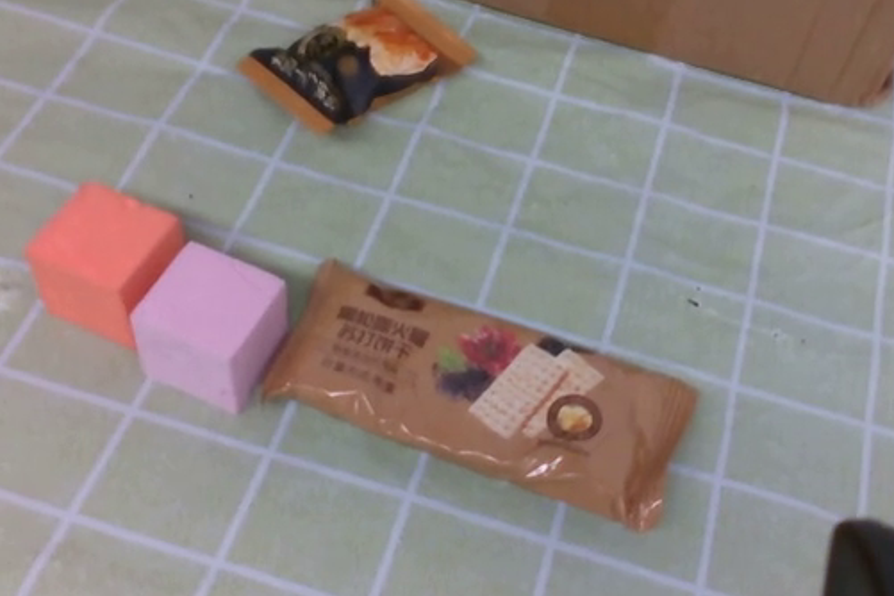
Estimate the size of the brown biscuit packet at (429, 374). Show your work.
True size ≈ 13.1 cm
Endpoints: (296, 327), (668, 459)
Size in pixels = √((668 − 296)² + (459 − 327)²) = 395 px
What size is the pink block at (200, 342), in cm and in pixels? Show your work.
True size ≈ 4.6 cm
Endpoints: (180, 388), (237, 260)
Size in pixels = √((237 − 180)² + (388 − 260)²) = 140 px
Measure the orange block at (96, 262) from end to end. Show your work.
True size ≈ 4.7 cm
Endpoints: (69, 320), (129, 196)
Size in pixels = √((129 − 69)² + (320 − 196)²) = 138 px
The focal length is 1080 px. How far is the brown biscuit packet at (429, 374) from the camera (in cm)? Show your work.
Depth = focal length × true size / size in pixels = 1080 × 13.1 / 395 = 35.8 cm
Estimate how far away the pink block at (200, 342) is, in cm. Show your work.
Depth = focal length × true size / size in pixels = 1080 × 4.6 / 140 = 35.5 cm
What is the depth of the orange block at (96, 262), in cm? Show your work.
Depth = focal length × true size / size in pixels = 1080 × 4.7 / 138 = 36.8 cm
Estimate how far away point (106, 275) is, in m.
0.347
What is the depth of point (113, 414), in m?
0.356
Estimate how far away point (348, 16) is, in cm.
45.5
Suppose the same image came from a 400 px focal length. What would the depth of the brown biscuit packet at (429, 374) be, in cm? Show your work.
Depth = focal length × true size / size in pixels = 400 × 13.1 / 395 = 13.3 cm
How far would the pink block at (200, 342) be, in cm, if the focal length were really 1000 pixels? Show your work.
Depth = focal length × true size / size in pixels = 1000 × 4.6 / 140 = 32.9 cm
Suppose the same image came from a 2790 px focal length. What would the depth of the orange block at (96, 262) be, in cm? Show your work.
Depth = focal length × true size / size in pixels = 2790 × 4.7 / 138 = 95.0 cm
